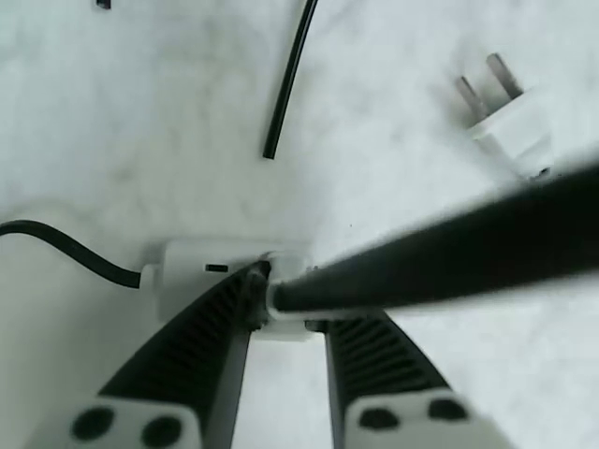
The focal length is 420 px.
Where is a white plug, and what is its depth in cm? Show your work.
Location: (512, 135)
Endpoints: (469, 131), (542, 108)
Span in pixels = √((542 - 469)² + (131 - 108)²) = 77 px
Real span ≈ 2.0 cm
Depth = focal length · real span / span in pixels = 420 · 2.0 / 77 = 10.9 cm
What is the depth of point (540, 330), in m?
0.127
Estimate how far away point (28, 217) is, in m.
0.129
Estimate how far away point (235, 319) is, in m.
0.107
